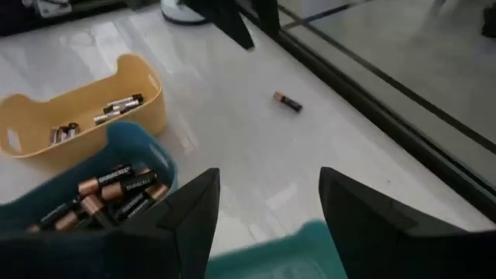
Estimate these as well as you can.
**Of two statements, 'the orange tray at (117, 105) is left of the centre' and 'the orange tray at (117, 105) is right of the centre', which is true, the first or the second?
1. the second
2. the first**
2

**Is a small leftward camera yaw a good way to centre the orange tray at (117, 105)?
1. yes
2. no**
1

